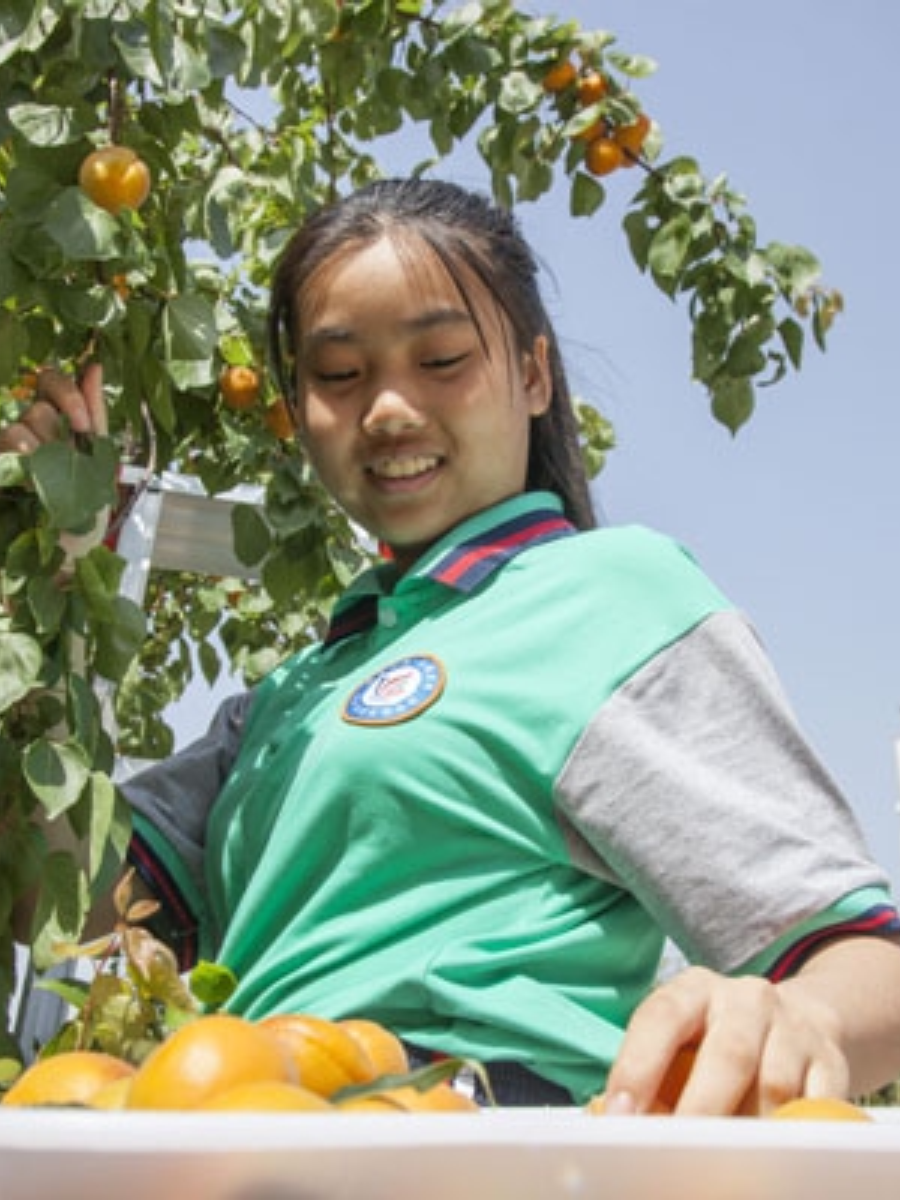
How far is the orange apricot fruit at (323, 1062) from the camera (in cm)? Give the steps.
Opposite edges: (278, 1016), (336, 1097)
True size ≈ 3.2 cm
Size in the image = √((336 − 278)² + (1097 − 1016)²) = 100 px
Focal length ≈ 1330 px
Distance = focal length × true size / size in the image = 1330 × 3.2 / 100 = 42.6 cm
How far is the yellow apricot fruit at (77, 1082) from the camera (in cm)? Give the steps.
Opposite edges: (14, 1082), (130, 1084)
True size ≈ 3.7 cm
Size in the image = √((130 − 14)² + (1084 − 1082)²) = 116 px
Distance = focal length × true size / size in the image = 1330 × 3.7 / 116 = 42.4 cm
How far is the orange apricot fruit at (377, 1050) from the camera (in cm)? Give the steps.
Opposite edges: (361, 1019), (393, 1077)
True size ≈ 2.4 cm
Size in the image = √((393 − 361)² + (1077 − 1019)²) = 66 px
Distance = focal length × true size / size in the image = 1330 × 2.4 / 66 = 48.4 cm
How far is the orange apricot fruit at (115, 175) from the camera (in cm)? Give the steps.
Opposite edges: (78, 180), (151, 180)
True size ≈ 4.8 cm
Size in the image = 151 − 78 = 73 px
Distance = focal length × true size / size in the image = 1330 × 4.8 / 73 = 87.5 cm
